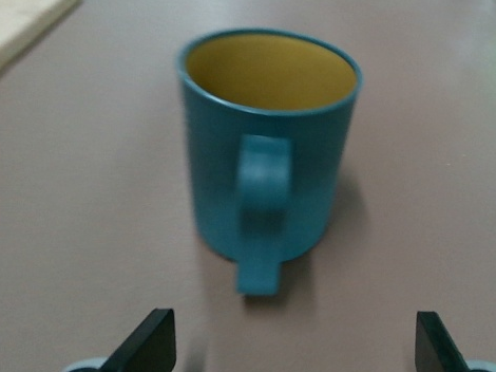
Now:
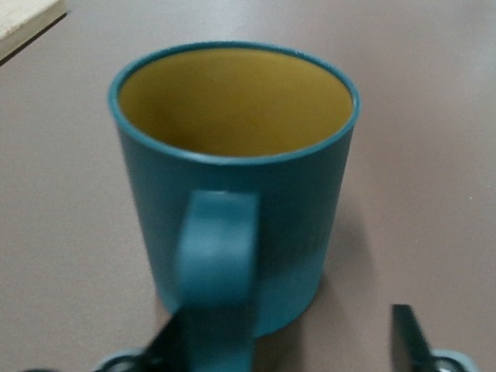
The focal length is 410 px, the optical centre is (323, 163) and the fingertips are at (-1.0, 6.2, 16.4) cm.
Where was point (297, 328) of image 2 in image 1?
[308, 258]
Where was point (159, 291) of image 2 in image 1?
[200, 228]
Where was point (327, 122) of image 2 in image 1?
[335, 90]
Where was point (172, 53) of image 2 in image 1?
[219, 35]
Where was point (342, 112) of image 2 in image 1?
[347, 84]
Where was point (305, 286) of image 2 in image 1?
[316, 222]
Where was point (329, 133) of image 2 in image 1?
[338, 98]
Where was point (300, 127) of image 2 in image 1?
[314, 93]
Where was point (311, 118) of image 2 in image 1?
[323, 88]
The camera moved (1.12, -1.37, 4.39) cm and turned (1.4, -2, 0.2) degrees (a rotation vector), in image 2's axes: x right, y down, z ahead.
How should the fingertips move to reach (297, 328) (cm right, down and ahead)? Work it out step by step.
In image 1: (308, 258)
Lens distortion: small
Without the rotation = (308, 258) rotated by (-1.4, 2, -0.2) degrees = (323, 269)
Disparity in y = 269 − 328 = -59 px
Pixels from centre = 269 − 163 = 106 px
Depth = (focal length × move down − pixels from centre × move ahead) / disparity = (410 × (-1.37) − 106 × 4.39) / (-59) = (-561.7 − 465.34) / (-59) = -1027.04 / (-59) = 17.4 cm
Right of the camera = (x − centre x) × depth / focal length = (297 − 323) × 17.4 / 410 = -1.1 cm
Down from the camera = (y − centre y) × depth / focal length = (328 − 163) × 17.4 / 410 = 7.0 cm
From the fingertips = (right, down, depth) − fingertips = (-1.1, 7.0, 17.4) − (-1.0, 6.2, 16.4) = (-0.1, 0.8, 1.0) cm
Between the fingers? maybe
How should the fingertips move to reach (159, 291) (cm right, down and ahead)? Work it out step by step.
In image 1: (200, 228)
Lens distortion: small
Without the rotation = (200, 228) rotated by (-1.4, 2, -0.2) degrees = (215, 238)
Disparity in x = 215 − 159 = 56 px
Pixels from centre = 215 − 323 = -108 px
Depth = (focal length × move right − pixels from centre × move ahead) / disparity = (410 × 1.12 − (-108) × 4.39) / 56 = (459.2 − (-474.12)) / 56 = 933.32 / 56 = 16.7 cm
Right of the camera = (x − centre x) × depth / focal length = (159 − 323) × 16.7 / 410 = -6.7 cm
Down from the camera = (y − centre y) × depth / focal length = (291 − 163) × 16.7 / 410 = 5.2 cm
From the fingertips = (right, down, depth) − fingertips = (-6.7, 5.2, 16.7) − (-1.0, 6.2, 16.4) = (-5.7, -1.0, 0.3) cm
Between the fingers? no
